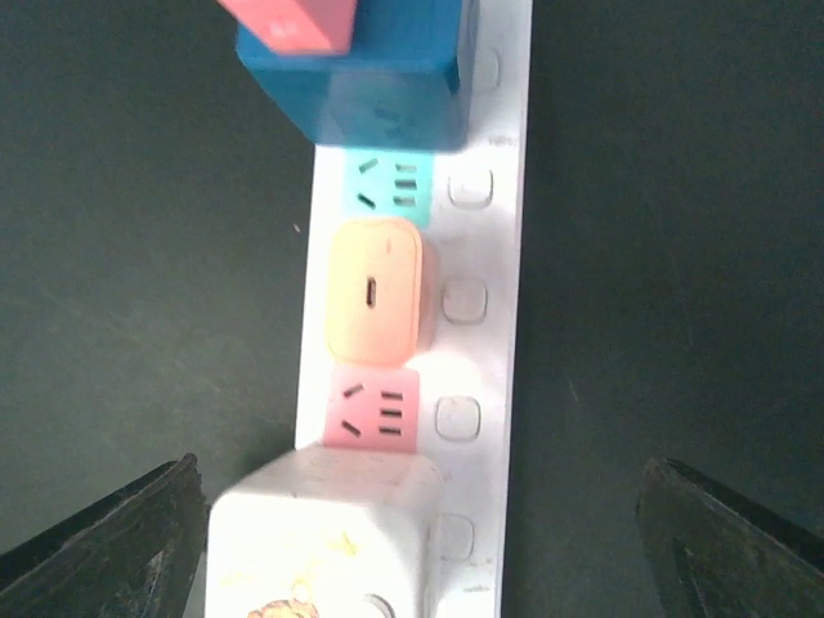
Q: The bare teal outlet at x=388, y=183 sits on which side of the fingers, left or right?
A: left
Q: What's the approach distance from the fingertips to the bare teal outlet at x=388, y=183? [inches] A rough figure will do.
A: approximately 5 in
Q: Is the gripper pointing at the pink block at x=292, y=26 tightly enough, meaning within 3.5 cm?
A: no
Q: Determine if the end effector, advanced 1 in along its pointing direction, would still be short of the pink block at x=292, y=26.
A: yes
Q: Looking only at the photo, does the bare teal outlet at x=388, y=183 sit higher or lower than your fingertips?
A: higher
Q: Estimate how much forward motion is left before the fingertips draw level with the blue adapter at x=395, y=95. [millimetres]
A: approximately 82 mm
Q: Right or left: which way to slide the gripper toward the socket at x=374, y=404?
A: left
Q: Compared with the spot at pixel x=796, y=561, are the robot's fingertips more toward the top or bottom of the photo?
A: top
